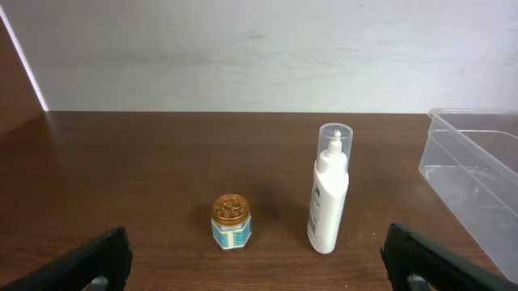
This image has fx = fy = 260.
The distance from the gripper fingertips to the container @ [468, 166] is what (centimeters)? Digits only. 33
How far do I need to slide sideways to line up with the gold lid (centimeters)? Digits only. Use signs: + is right. -3
how far forward must the claw go to be level with the gold lid
Use centimeters. Digits only. 15
